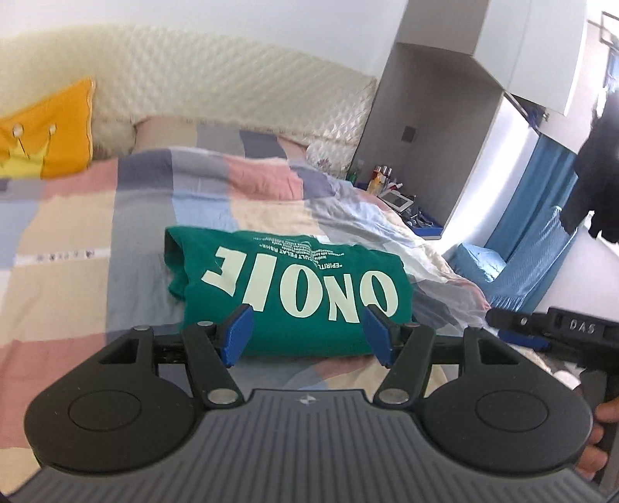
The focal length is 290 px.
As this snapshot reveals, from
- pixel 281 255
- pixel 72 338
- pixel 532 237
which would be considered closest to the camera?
pixel 72 338

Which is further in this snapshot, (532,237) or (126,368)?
(532,237)

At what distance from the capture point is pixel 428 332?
93 millimetres

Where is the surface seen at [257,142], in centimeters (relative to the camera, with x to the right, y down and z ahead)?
(-19.8, -37.7, 103.4)

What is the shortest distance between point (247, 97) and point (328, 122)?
39.3 cm

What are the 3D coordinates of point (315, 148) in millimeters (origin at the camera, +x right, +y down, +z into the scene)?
(23, -429, 1272)

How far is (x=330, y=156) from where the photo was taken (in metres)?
1.333

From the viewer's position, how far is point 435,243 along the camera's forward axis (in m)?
1.428

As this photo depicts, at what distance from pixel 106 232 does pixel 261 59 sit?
2.822ft

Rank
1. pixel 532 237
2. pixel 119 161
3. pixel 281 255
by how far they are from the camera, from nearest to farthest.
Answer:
pixel 281 255, pixel 119 161, pixel 532 237

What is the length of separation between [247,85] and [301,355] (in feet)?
3.281

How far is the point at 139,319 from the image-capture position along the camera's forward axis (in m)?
0.393

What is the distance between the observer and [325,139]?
50.03 inches

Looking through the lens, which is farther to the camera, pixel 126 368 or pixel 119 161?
pixel 119 161

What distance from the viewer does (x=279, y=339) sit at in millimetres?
394

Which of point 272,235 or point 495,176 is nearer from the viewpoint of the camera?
point 272,235

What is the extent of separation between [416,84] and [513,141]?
0.643 m

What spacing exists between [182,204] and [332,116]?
827 mm

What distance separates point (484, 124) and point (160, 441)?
5.032 ft

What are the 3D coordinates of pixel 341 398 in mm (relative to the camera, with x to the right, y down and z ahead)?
(7, 36, 60)

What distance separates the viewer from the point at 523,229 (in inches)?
63.20

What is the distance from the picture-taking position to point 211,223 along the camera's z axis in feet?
2.266

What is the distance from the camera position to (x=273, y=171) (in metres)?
0.891
